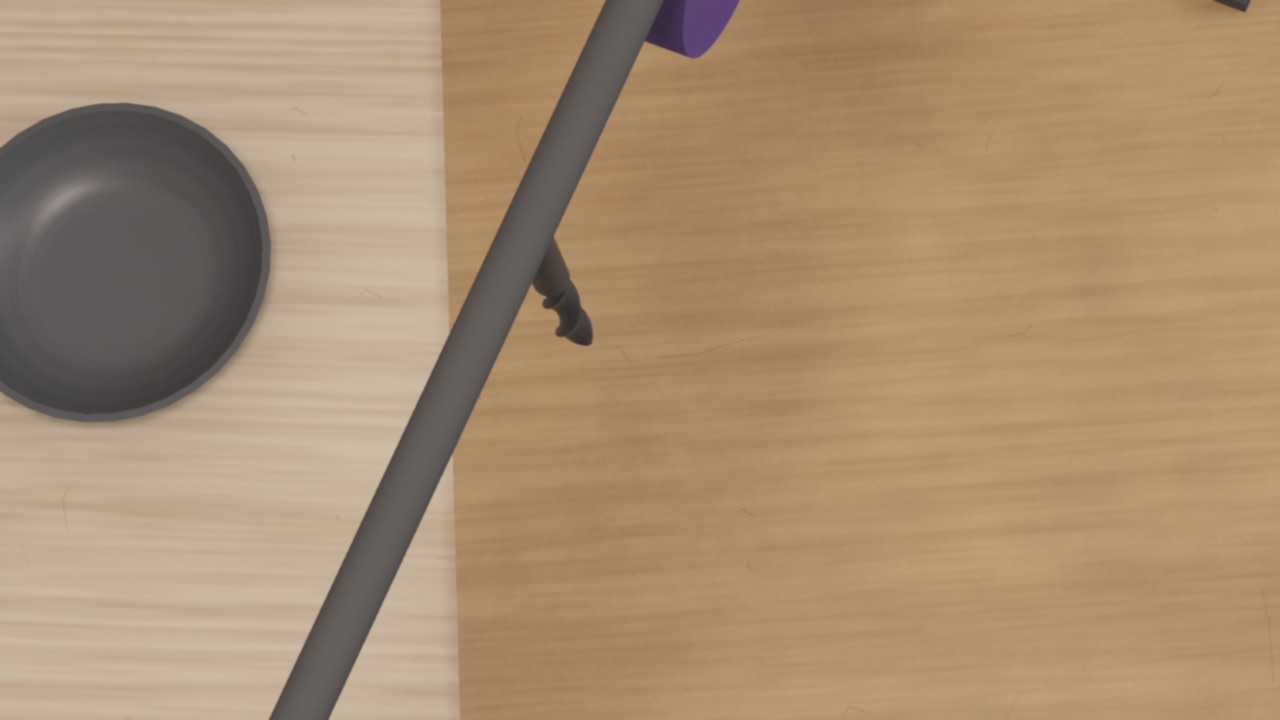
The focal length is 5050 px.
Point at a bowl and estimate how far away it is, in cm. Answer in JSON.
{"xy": [123, 261], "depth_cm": 179.4}
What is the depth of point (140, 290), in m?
1.790
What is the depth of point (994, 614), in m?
1.721
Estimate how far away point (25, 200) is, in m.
1.799
